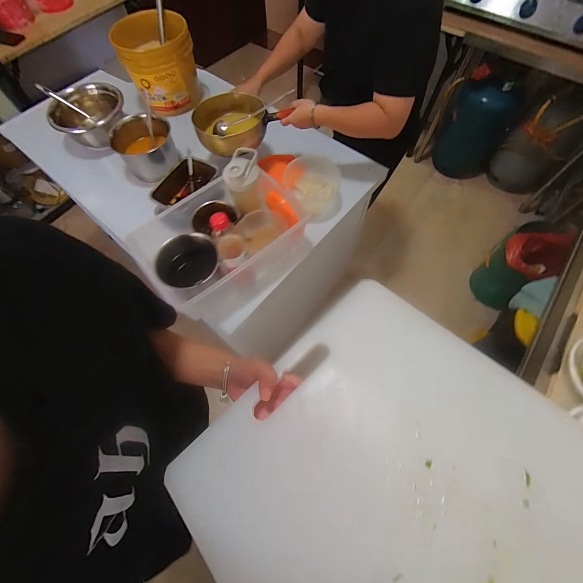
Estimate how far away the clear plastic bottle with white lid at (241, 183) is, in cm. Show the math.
Opposite edges: (237, 149), (249, 213)
Real size: about 16.6 cm
Size in pixels = sqrt((249 - 237)^2 + (213 - 149)^2) = 65 px
Focal length: about 290 px
Depth = focal length * real size / size in pixels = 290 * 16.6 / 65 = 74.1 cm
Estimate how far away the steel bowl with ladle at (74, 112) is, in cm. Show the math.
Opposite edges: (46, 115), (123, 115)
Real size: about 24.5 cm
Size in pixels = 123 - 46 = 77 px
Depth = focal length * real size / size in pixels = 290 * 24.5 / 77 = 92.3 cm
